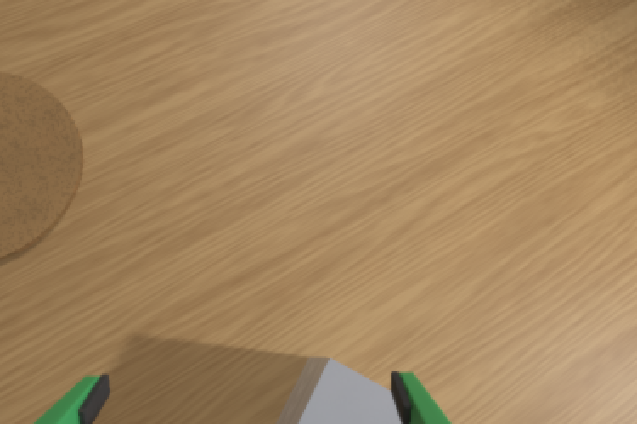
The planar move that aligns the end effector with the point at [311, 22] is two centimetres right and eleven centimetres up.
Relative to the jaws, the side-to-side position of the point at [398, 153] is seven centimetres right.
